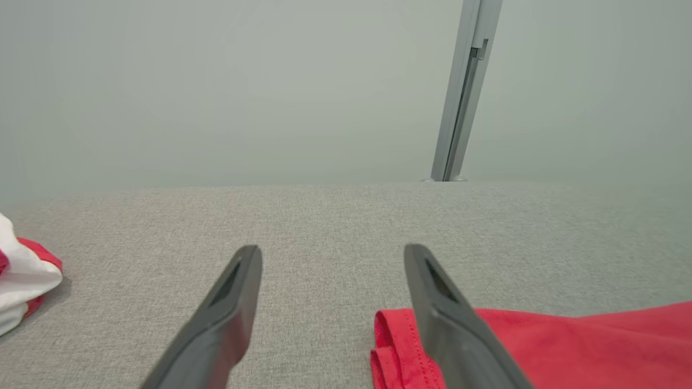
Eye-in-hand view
Query: In terms of depth, which comes first from the camera: the spot at pixel x=481, y=252 or the spot at pixel x=643, y=381?
Result: Of the spot at pixel x=481, y=252 and the spot at pixel x=643, y=381, the lower depth value goes to the spot at pixel x=643, y=381.
Query: Find the depth of the spot at pixel x=57, y=156. Give it in millimetres.
Result: The distance from the camera to the spot at pixel x=57, y=156 is 652mm.
Query: Camera-wise, the spot at pixel x=363, y=11 or the spot at pixel x=401, y=203, which is closer?
Result: Of the spot at pixel x=363, y=11 and the spot at pixel x=401, y=203, the lower depth value goes to the spot at pixel x=401, y=203.
Query: How far away does the spot at pixel x=56, y=237 sit from the point where this was shot, in millimetres?
Result: The z-distance from the camera to the spot at pixel x=56, y=237 is 304mm.
Query: Can you measure the spot at pixel x=401, y=203 to the spot at pixel x=57, y=156, in millimetres?
Result: Going straight from the spot at pixel x=401, y=203 to the spot at pixel x=57, y=156 covers 655mm.
Query: How far is the spot at pixel x=363, y=11 located from the spot at pixel x=56, y=237, in millimetres?
Result: The distance separating the spot at pixel x=363, y=11 and the spot at pixel x=56, y=237 is roughly 535mm.
Query: depth from camera for the spot at pixel x=165, y=169
Give it in millimetres.
Result: Seen from the camera, the spot at pixel x=165, y=169 lies at a depth of 688mm.
